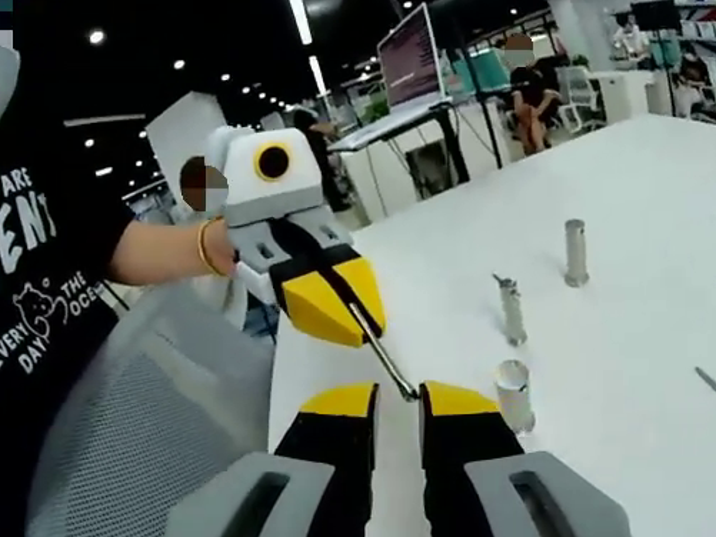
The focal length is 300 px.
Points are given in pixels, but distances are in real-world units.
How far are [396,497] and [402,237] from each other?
395 mm

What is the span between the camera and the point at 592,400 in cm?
14.6

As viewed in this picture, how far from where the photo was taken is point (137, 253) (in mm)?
302

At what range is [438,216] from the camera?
505 millimetres

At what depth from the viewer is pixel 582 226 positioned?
0.208 meters

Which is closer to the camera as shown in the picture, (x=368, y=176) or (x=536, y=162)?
(x=536, y=162)

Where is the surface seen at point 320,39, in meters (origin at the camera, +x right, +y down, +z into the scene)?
(-0.665, -3.516, 3.681)

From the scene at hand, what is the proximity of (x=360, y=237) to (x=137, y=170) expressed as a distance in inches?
236.58

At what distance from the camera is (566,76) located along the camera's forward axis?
5.568 feet

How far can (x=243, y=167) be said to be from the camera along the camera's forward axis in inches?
7.29

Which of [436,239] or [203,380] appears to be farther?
[436,239]

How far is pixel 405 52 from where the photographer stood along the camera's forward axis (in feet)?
2.058

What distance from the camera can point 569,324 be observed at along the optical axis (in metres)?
0.208

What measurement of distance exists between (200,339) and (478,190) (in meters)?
0.521

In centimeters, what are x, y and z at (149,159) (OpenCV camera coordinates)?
(-394.6, -191.9, 438.2)

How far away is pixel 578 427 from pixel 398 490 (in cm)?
12.6

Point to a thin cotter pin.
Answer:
(382, 354)

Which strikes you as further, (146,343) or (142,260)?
(142,260)
